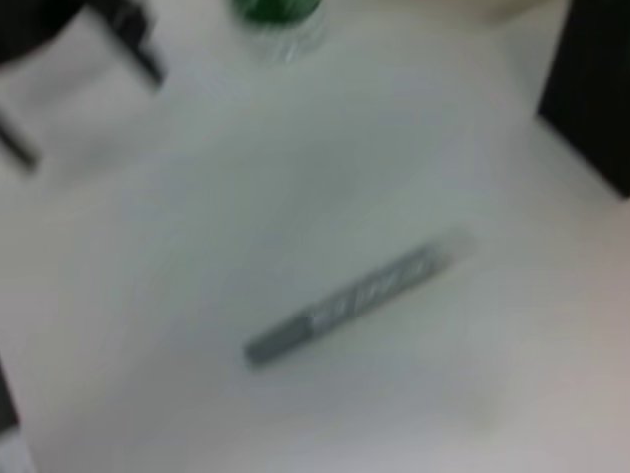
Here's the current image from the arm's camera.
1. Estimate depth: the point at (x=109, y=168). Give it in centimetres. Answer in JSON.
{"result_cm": 36.1}
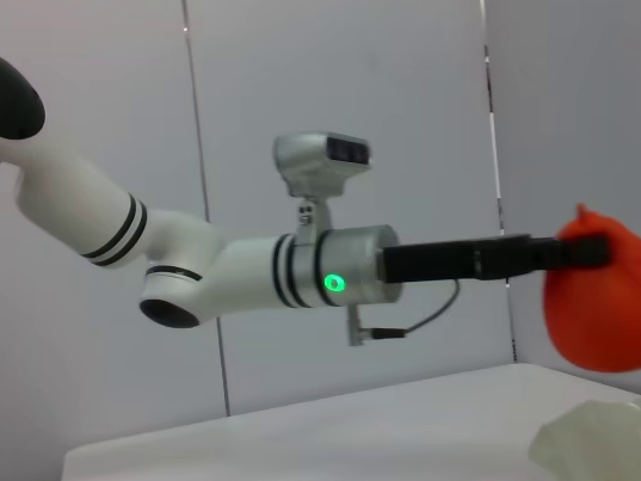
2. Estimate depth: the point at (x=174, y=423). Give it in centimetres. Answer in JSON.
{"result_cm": 86.5}
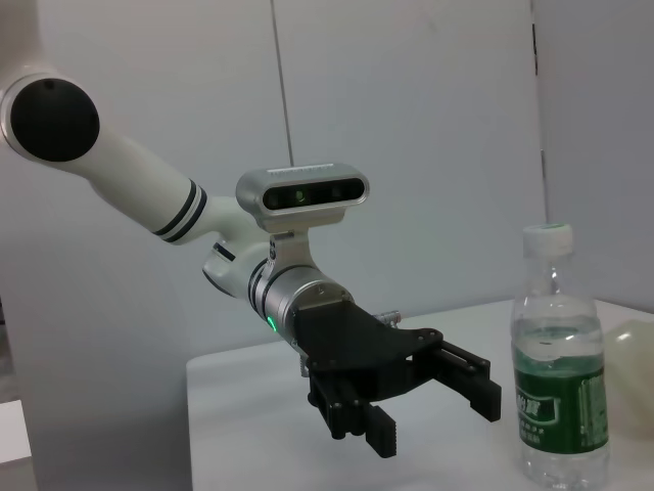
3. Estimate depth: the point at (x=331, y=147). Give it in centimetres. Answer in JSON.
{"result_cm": 88.9}
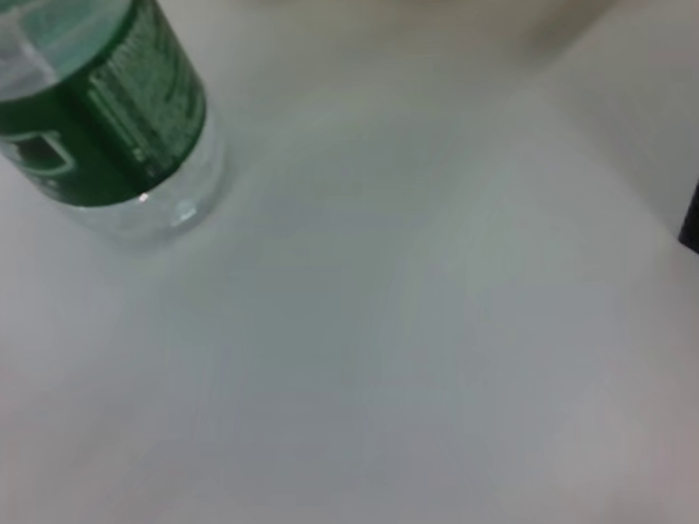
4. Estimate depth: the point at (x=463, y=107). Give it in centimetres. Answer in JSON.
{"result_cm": 27.0}
